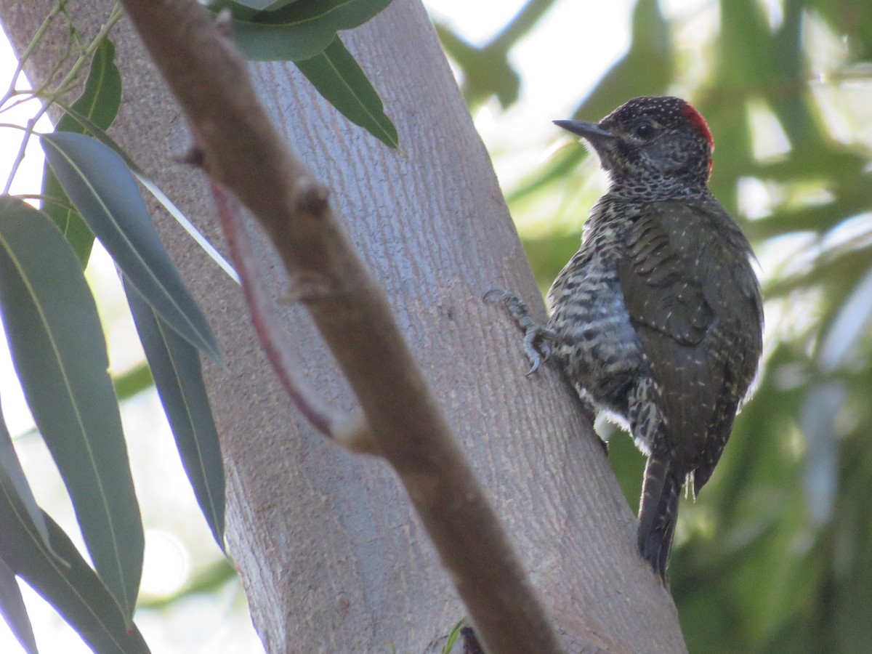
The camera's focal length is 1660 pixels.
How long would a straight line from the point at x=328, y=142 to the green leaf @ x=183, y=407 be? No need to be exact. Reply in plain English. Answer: 14 cm or so.
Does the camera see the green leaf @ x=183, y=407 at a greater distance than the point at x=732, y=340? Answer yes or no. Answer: no
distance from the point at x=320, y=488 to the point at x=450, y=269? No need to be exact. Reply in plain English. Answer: That's roughly 10 cm.
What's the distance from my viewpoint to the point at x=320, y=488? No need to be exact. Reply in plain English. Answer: 58 cm, roughly.
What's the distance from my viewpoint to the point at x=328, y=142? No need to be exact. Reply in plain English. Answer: It's roughly 63 cm from the lens.
